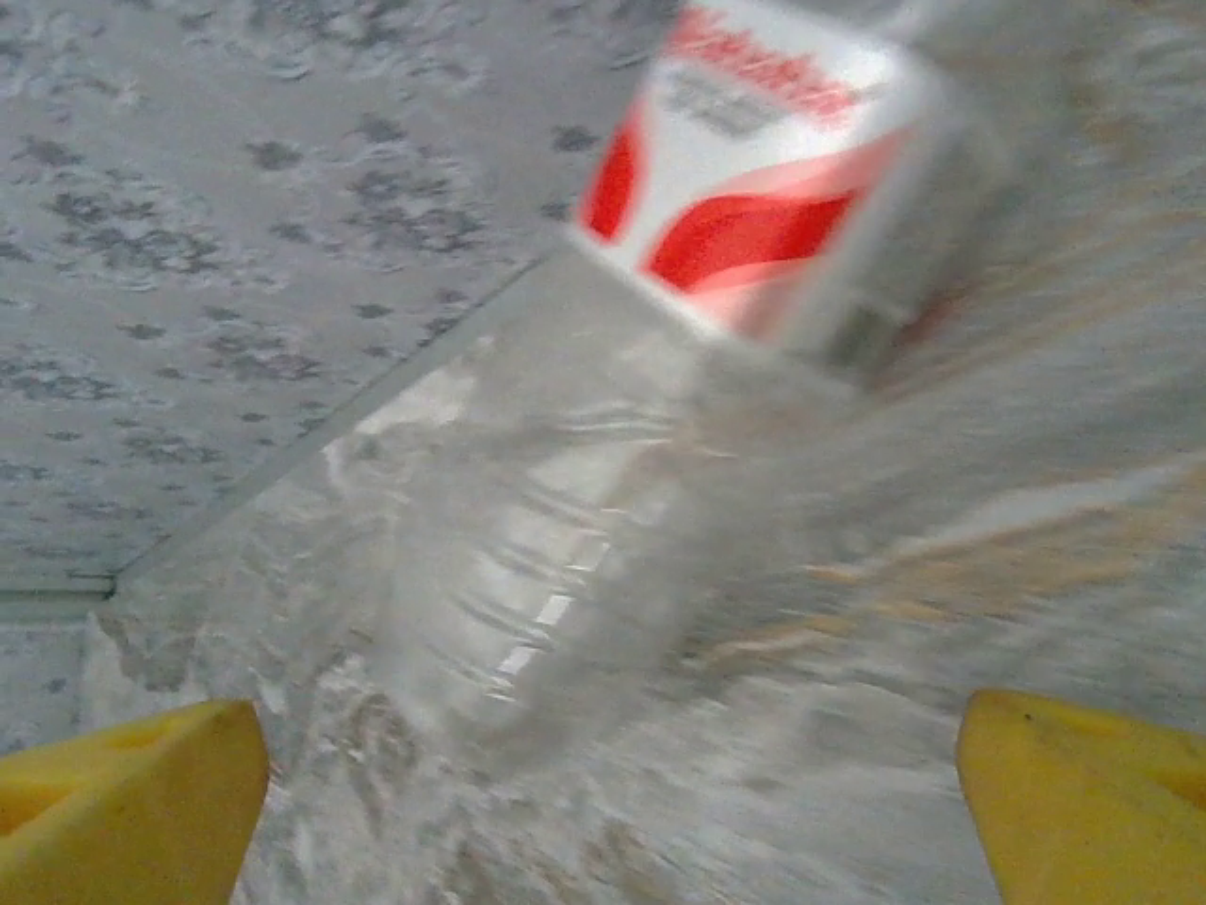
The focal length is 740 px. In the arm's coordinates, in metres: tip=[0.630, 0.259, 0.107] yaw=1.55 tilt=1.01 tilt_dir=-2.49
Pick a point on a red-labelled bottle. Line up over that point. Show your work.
Red-labelled bottle: at (632, 387)
Where the gripper would land: (888, 702)
Offset right in the image ≈ -0.063 m
Offset up in the image ≈ 0.084 m
Image right, in the arm's axes = (cos(yaw), sin(yaw)) = (cos(1.55), sin(1.55)) = (0.021, 1.000)
Image up, in the arm's axes = (-sin(yaw), cos(yaw)) = (-1.000, 0.021)
Move = offset right × image right + offset up × image up = -0.063 × (0.021, 1.000) + 0.084 × (-1.000, 0.021) = (-0.085, -0.061) m
Target = tip + move = (0.630, 0.259) + (-0.085, -0.061) = (0.545, 0.198) m
Distance to move = √((-0.085)² + (-0.061)²) = 0.105 m
Lined up before the move (within 0.02 m)? 0.105 ≥ 0.02, so no
